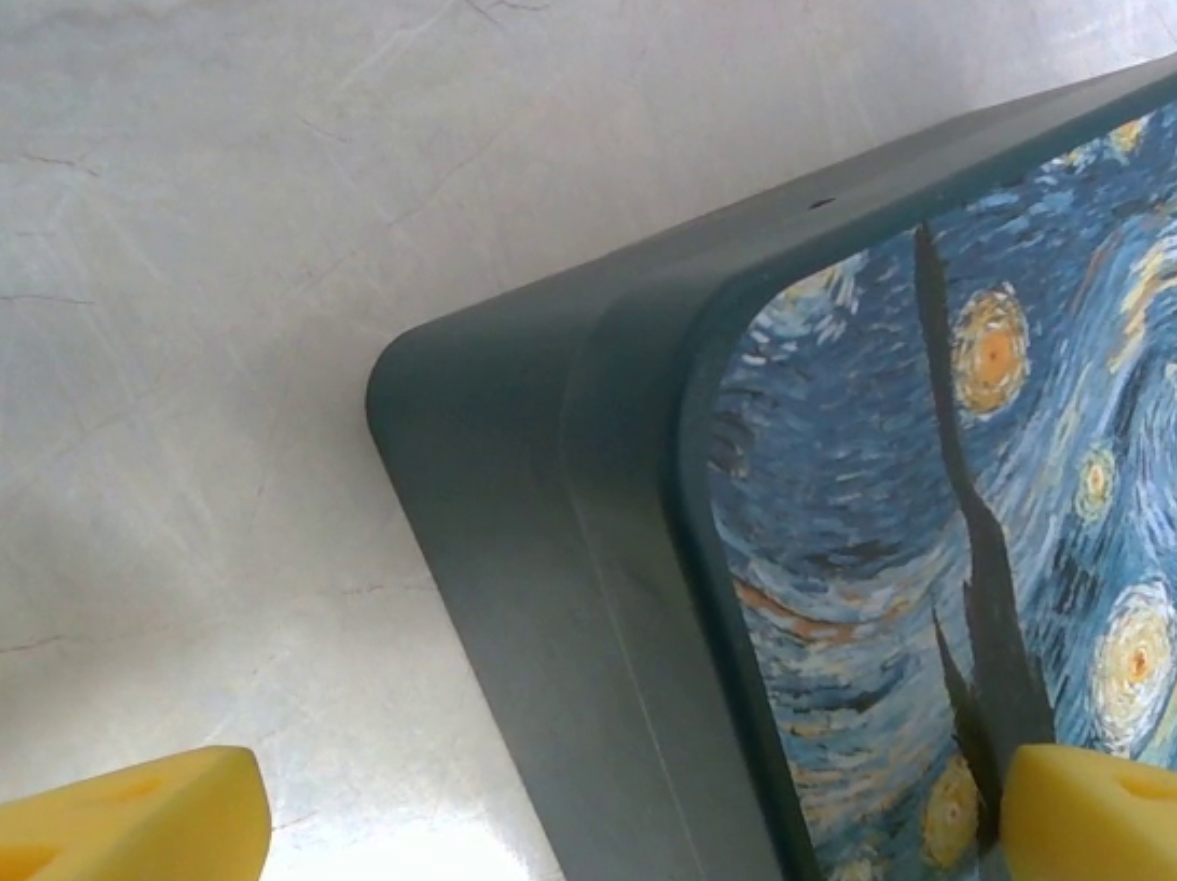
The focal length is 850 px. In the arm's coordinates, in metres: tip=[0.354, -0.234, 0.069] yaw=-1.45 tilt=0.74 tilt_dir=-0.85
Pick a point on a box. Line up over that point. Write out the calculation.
Box: at (596, 599)
Spot straight below the gripper: (633, 792)
Error right in the picture ≈ -0.010 m
Error up in the picture ≈ 0.023 m
Picture right, in the arm's axes = (cos(yaw), sin(yaw)) = (cos(-1.45), sin(-1.45)) = (0.121, -0.993)
Picture up, in the arm's axes = (-sin(yaw), cos(yaw)) = (0.993, 0.121)
Move = error right × picture right + error up × picture up = -0.010 × (0.121, -0.993) + 0.023 × (0.993, 0.121) = (0.022, 0.013) m
Target = tip + move = (0.354, -0.234) + (0.022, 0.013) = (0.376, -0.221) m
Distance to move = √(0.022² + 0.013²) = 0.026 m
Lined up before moving (within 0.02 m)? 0.026 ≥ 0.02, so no
